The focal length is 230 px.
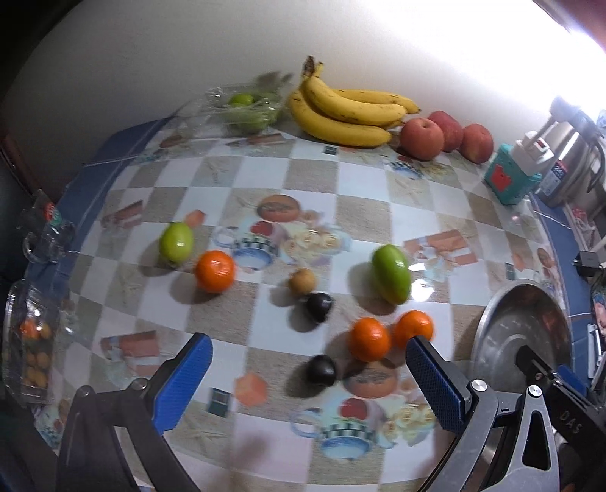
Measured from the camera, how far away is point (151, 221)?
25.8 centimetres

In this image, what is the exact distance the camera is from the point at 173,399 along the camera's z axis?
6.4 cm

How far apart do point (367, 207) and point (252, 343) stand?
19.7 centimetres

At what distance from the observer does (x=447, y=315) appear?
8.17 inches

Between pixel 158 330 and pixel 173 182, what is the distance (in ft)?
0.700

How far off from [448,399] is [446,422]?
0.010 metres

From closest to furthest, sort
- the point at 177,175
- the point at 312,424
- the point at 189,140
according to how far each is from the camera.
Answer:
1. the point at 312,424
2. the point at 177,175
3. the point at 189,140

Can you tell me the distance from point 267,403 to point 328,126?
1.171 feet

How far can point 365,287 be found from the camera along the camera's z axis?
0.222 metres

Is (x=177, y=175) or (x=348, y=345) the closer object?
(x=348, y=345)

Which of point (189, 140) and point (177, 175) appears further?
point (189, 140)

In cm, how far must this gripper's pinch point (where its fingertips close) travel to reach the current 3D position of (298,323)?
7.8

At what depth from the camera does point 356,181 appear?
283mm

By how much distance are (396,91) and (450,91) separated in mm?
117

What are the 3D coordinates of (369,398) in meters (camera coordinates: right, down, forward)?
(0.055, 0.116, 0.175)

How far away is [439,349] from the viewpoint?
0.630 ft

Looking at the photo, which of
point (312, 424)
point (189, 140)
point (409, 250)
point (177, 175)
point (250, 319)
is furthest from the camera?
point (189, 140)

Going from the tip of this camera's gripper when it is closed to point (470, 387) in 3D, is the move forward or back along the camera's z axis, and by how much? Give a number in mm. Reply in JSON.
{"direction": "back", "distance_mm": 69}

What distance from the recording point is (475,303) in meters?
0.212

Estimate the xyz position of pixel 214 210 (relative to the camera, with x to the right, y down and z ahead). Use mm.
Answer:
(-113, -69, 264)

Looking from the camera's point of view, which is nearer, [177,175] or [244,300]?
[244,300]

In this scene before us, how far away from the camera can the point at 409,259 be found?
0.236m

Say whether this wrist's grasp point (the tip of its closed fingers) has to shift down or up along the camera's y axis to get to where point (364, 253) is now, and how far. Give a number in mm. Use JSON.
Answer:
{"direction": "up", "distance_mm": 48}

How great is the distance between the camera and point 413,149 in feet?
0.983

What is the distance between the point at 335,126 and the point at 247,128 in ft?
0.469

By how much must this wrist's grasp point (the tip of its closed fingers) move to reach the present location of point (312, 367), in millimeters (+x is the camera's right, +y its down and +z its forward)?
(5, 44, 39)

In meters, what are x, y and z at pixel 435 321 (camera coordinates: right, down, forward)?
(0.131, 0.056, 0.205)
